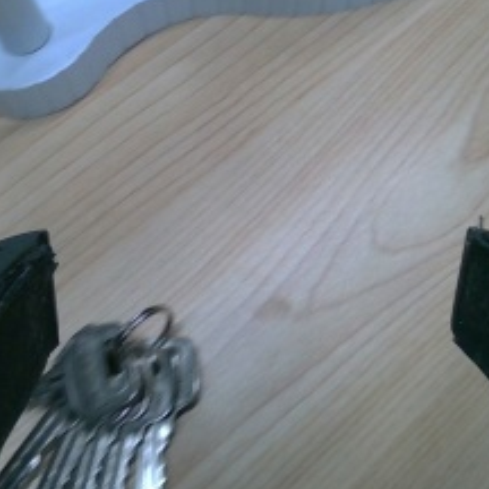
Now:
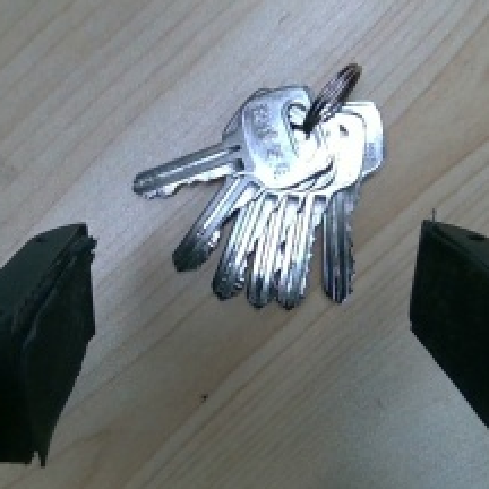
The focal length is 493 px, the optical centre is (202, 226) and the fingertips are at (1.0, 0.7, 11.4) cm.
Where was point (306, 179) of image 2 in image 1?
[121, 410]
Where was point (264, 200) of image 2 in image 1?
[80, 430]
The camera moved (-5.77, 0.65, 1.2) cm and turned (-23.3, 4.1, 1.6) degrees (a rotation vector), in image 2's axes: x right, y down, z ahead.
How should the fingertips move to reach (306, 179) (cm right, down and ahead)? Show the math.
Same point in image 1: (121, 410)
Lens distortion: small
With the camera's turn undone = (121, 410) rotated by (23.3, -4.1, -1.6) degrees = (92, 205)
Disparity in x = 92 - 306 = -214 px
Pixels from centre = 92 - 202 = -110 px
Depth = (focal length × move right - pixels from centre × move ahead) / disparity = (493 × (-5.77) - (-110) × 1.2) / (-214) = (-2844.61 - (-132)) / (-214) = -2712.61 / (-214) = 12.7 cm
Right of the camera = (x - centre x) × depth / focal length = (306 - 202) × 12.7 / 493 = 2.7 cm
Down from the camera = (y - centre y) × depth / focal length = (179 - 226) × 12.7 / 493 = -1.2 cm
From the fingertips = (right, down, depth) - fingertips = (2.7, -1.2, 12.7) - (1.0, 0.7, 11.4) = (1.7, -1.9, 1.3) cm
Between the fingers? no
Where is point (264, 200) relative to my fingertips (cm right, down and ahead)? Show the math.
Same point in image 1: (80, 430)
Lens distortion: small
With the camera's turn undone = (80, 430) rotated by (23.3, -4.1, -1.6) degrees = (55, 224)
Disparity in x = 55 - 264 = -209 px
Pixels from centre = 55 - 202 = -147 px
Depth = (focal length × move right - pixels from centre × move ahead) / disparity = (493 × (-5.77) - (-147) × 1.2) / (-209) = (-2844.61 - (-176.4)) / (-209) = -2668.21 / (-209) = 12.8 cm
Right of the camera = (x - centre x) × depth / focal length = (264 - 202) × 12.8 / 493 = 1.6 cm
Down from the camera = (y - centre y) × depth / focal length = (200 - 226) × 12.8 / 493 = -0.7 cm
From the fingertips = (right, down, depth) - fingertips = (1.6, -0.7, 12.8) - (1.0, 0.7, 11.4) = (0.6, -1.4, 1.4) cm
Between the fingers? no
